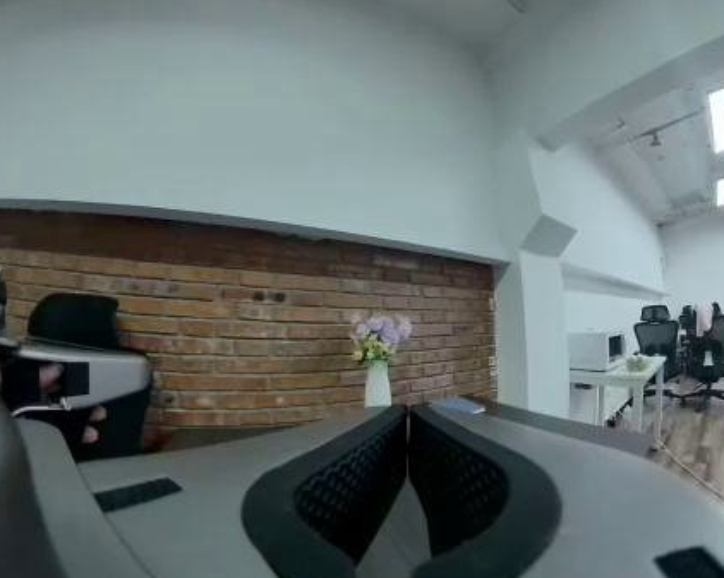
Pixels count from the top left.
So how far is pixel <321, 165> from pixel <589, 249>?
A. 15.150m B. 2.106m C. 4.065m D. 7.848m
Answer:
B.
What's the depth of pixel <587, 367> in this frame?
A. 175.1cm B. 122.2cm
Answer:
B.
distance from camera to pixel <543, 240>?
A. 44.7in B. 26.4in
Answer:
A.
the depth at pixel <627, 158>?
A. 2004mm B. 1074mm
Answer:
A.
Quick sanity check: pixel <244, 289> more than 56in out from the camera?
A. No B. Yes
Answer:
A.
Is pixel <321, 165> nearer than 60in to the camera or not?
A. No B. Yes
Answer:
B.
